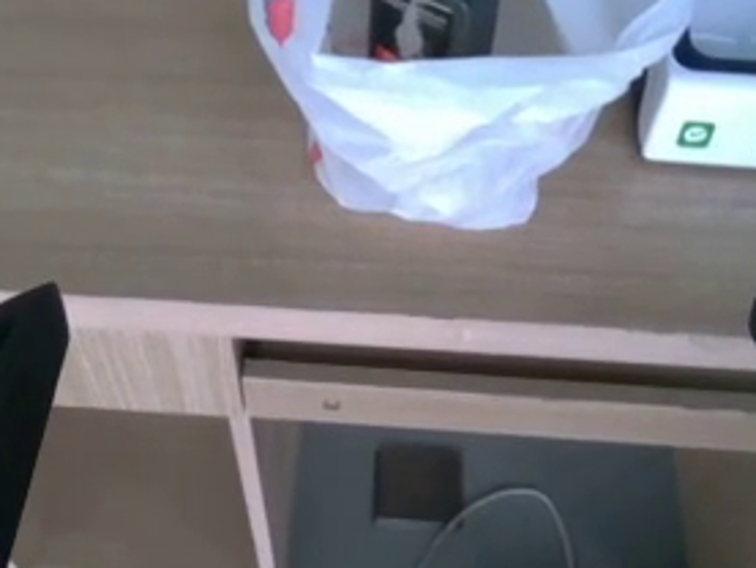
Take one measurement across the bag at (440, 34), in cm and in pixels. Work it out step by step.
Physical size ≈ 19.6 cm
Endpoints: (257, 34), (680, 34)
Size in pixels = 680 − 257 = 423 px
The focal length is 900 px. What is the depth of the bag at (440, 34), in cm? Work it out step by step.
Distance from the camera = focal length × physical size ÷ size in pixels = 900 × 19.6 ÷ 423 = 41.7 cm
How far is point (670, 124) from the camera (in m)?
0.483
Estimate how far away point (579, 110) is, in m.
0.404
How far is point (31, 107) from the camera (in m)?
0.528
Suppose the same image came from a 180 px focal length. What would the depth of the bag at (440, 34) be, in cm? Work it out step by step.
Distance from the camera = focal length × physical size ÷ size in pixels = 180 × 19.6 ÷ 423 = 8.3 cm
